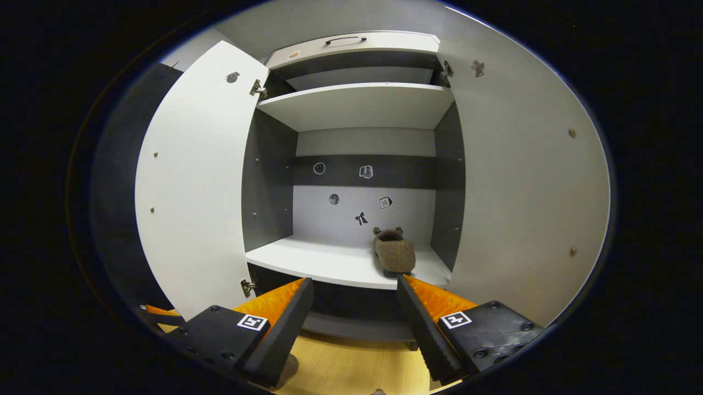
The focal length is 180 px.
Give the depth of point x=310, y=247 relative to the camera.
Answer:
489 mm
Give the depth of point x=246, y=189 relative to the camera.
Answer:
384 mm
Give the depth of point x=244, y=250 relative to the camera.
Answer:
356 mm
